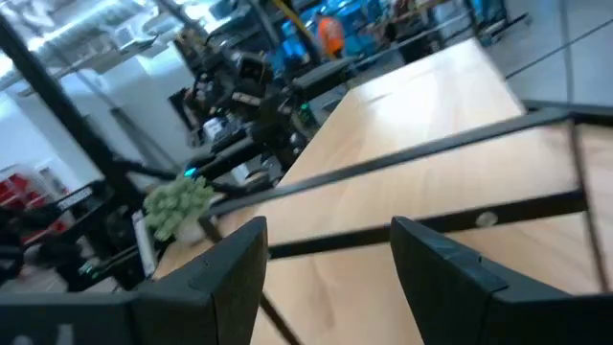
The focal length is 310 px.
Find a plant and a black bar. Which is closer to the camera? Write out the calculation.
Plant: at (177, 200), depth ≈ 62.3 cm
Black bar: at (560, 204), depth ≈ 12.5 cm
Compare the depths: 12.5 < 62.3
Closer to the camera: black bar
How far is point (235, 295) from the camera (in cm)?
7.1
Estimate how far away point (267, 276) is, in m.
0.440
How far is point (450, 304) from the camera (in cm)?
7.1
